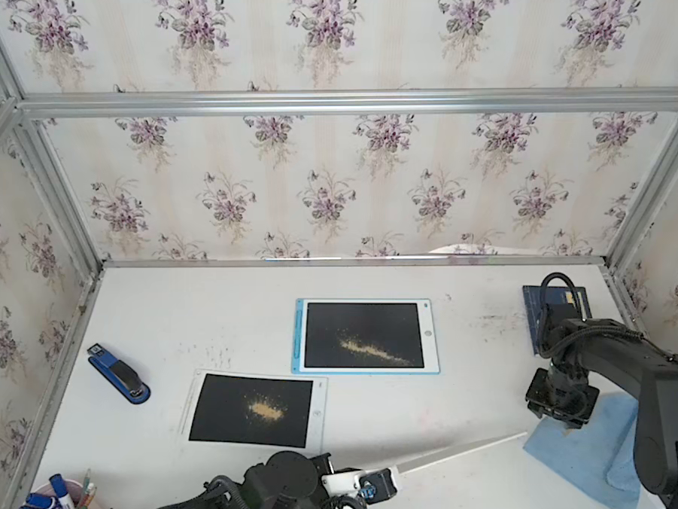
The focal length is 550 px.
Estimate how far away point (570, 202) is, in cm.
118.2
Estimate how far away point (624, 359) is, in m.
0.632
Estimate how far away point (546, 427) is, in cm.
97.3
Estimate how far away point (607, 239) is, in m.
1.255
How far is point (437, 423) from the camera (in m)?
0.983
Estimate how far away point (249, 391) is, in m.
1.019
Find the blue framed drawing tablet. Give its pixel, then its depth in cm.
(369, 336), 110.6 cm
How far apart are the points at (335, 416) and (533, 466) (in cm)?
34.8
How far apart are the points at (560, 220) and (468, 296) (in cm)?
27.5
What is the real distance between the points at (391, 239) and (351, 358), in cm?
32.3
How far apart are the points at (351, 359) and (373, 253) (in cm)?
30.7
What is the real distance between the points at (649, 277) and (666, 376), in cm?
75.2
